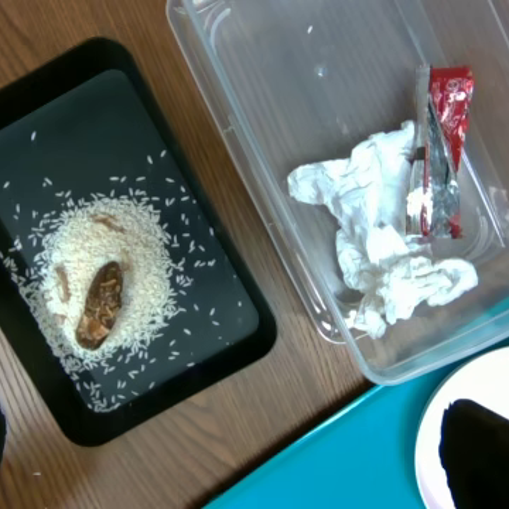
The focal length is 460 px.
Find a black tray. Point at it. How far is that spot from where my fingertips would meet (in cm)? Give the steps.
Where the fingertips would meet: pixel (220, 418), depth ≈ 9.5 cm
Black tray: pixel (79, 103), depth ≈ 36.8 cm
Forward = object depth - fingertip depth = 36.8 - 9.5 = 27.3 cm
Right of the fingertips ≈ -11.6 cm
Down from the fingertips ≈ -15.6 cm
Straight-line distance = √(forward² + right² + down²) = √(27.3² + (-11.6)² + (-15.6)²) = 33.5 cm
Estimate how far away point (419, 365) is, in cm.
29.4
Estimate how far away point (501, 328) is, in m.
0.296
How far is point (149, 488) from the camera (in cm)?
39.8
